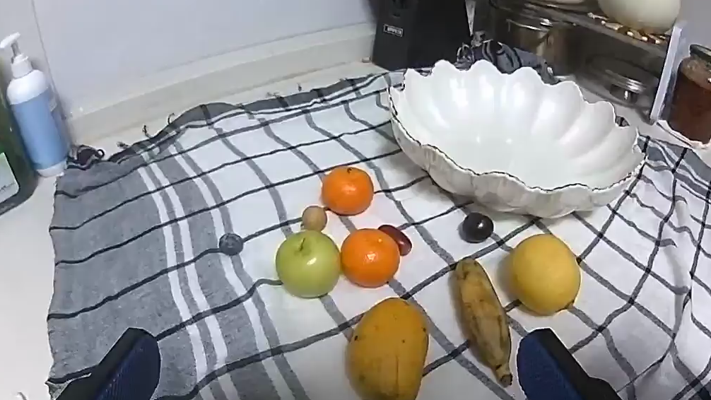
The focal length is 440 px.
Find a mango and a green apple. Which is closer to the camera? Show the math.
Mango: at (390, 354), depth ~ 25.4 cm
Green apple: at (309, 266), depth ~ 30.8 cm
Comparison: 25.4 < 30.8
Closer to the camera: mango
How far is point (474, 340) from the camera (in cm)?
28.1
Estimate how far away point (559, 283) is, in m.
0.28
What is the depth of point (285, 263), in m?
0.31
